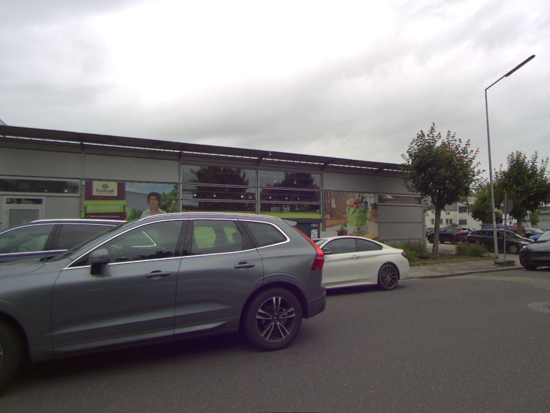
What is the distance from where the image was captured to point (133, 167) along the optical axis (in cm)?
1492

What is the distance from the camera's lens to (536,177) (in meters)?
21.4

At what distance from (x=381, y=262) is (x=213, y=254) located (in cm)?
561

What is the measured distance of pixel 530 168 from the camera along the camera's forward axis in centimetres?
2233

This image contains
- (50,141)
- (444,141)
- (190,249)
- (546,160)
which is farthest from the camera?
(546,160)

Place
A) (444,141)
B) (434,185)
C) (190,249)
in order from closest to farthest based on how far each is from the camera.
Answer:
(190,249) → (434,185) → (444,141)

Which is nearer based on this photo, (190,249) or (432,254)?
(190,249)

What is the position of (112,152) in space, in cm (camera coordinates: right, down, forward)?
(-678, -217, 1462)

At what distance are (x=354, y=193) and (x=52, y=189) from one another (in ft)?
47.1

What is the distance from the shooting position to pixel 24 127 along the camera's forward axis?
1320 cm

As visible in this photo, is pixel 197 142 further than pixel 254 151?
No

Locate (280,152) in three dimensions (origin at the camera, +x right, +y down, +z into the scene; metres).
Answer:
(0.28, -2.50, 16.53)

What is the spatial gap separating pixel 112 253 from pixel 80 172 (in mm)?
12369

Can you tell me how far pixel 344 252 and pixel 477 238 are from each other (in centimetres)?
1282

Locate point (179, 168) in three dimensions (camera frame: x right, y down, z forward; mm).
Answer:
(-4292, -1640, 15660)

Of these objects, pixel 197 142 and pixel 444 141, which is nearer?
pixel 197 142

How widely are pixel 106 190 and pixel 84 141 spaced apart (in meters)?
1.98

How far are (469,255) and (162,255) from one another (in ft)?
53.3

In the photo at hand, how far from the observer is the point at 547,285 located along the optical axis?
25.2ft

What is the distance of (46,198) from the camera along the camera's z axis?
13665mm

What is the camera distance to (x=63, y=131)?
13.9 m

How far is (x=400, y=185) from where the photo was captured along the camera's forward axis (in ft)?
68.2

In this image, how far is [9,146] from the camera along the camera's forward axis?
13.3m
